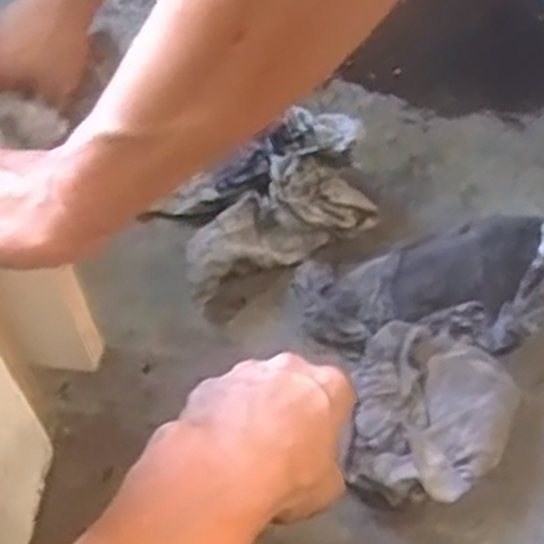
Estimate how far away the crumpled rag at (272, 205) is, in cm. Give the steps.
Endpoints: (185, 256), (359, 133)
Physical span: about 16.1 cm
Apparent span = sqrt((359 - 185)^2 + (256 - 133)^2) = 213 px
Focal length: about 950 px
Depth = focal length * physical span / apparent span = 950 * 16.1 / 213 = 71.8 cm
